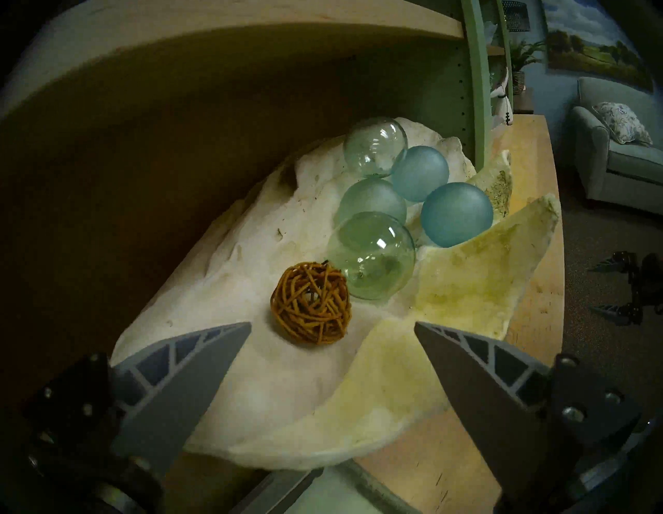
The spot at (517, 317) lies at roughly 29.6 centimeters from the camera.
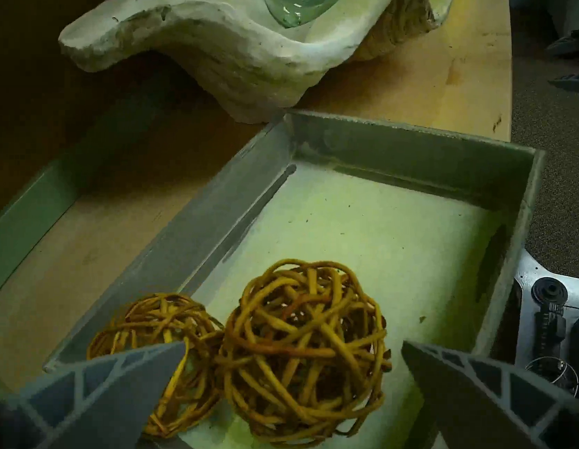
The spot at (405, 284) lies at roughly 21.3 centimeters from the camera.
